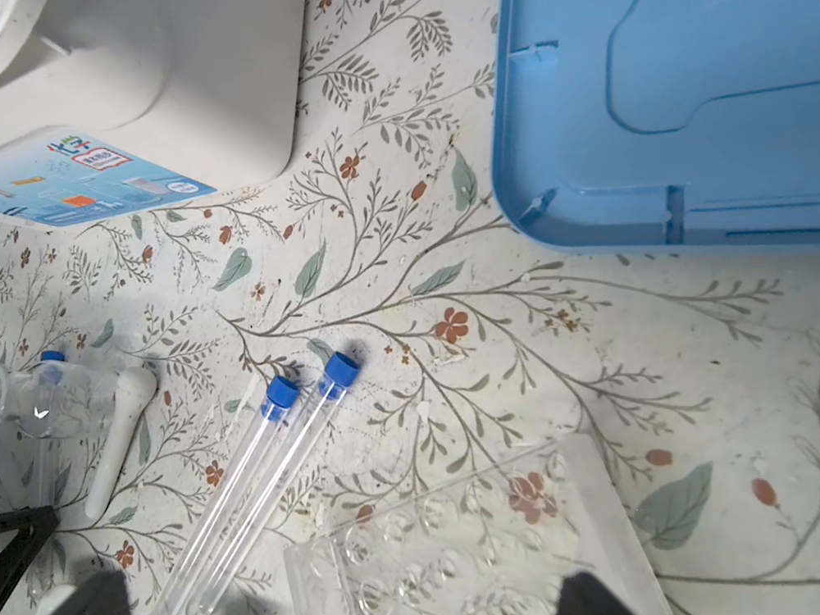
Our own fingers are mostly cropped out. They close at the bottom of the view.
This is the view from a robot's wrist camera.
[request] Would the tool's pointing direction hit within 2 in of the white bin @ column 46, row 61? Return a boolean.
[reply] false
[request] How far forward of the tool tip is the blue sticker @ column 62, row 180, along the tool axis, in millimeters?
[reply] 262 mm
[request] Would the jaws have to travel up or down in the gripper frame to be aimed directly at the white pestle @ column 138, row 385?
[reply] down
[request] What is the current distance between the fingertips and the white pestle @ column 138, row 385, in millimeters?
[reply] 284 mm
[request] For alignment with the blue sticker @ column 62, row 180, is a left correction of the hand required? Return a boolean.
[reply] true
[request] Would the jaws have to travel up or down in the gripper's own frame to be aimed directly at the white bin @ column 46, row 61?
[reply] up
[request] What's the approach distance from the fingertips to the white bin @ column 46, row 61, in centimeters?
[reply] 16.0 cm
